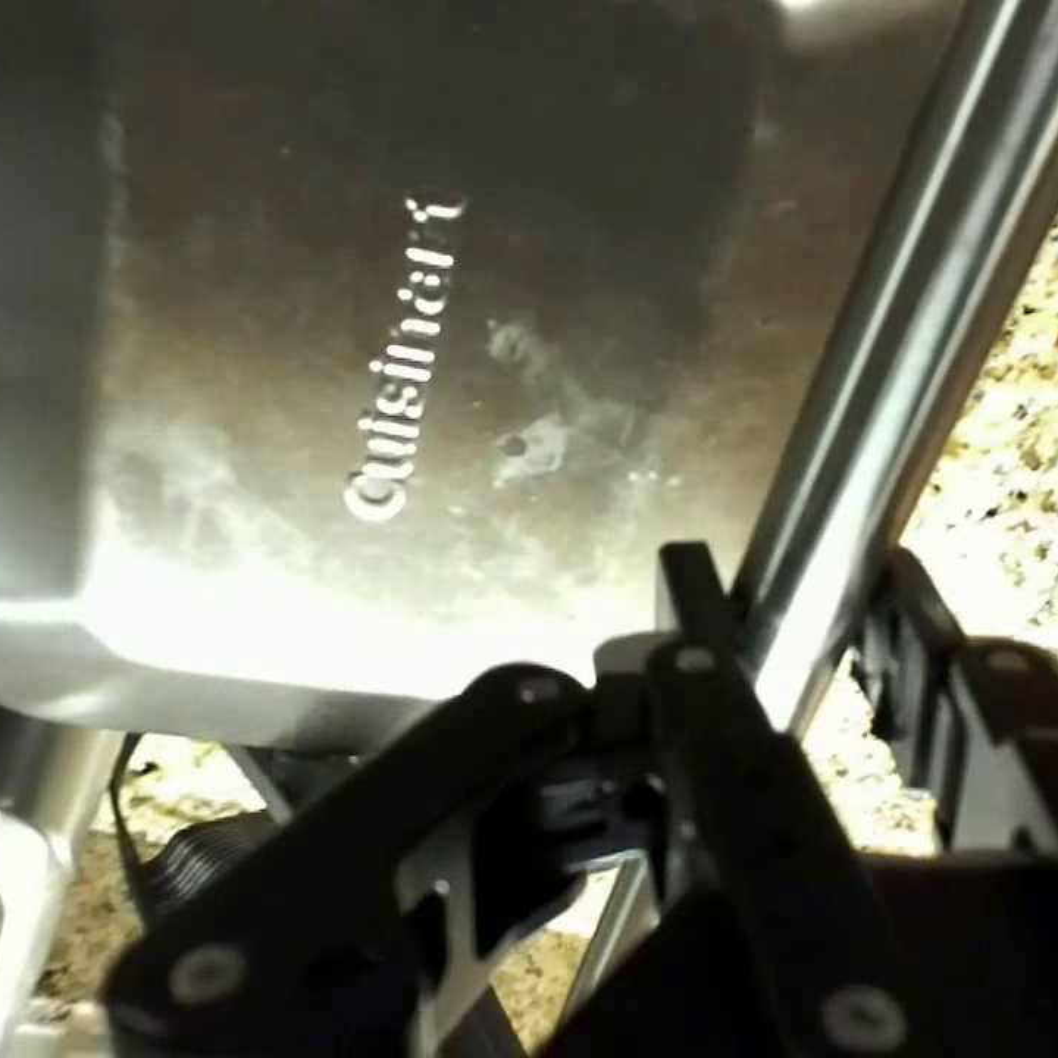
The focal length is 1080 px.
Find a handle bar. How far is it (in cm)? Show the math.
Location: (922, 325)
Edges: (845, 304), (980, 369)
Apparent span = √((980 - 845)² + (369 - 304)²) = 150 px
Actual span ≈ 1.9 cm
Depth = focal length · actual span / apparent span = 1080 · 1.9 / 150 = 13.7 cm
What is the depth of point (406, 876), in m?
0.093
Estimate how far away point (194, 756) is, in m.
0.568
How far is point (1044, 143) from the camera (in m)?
0.123
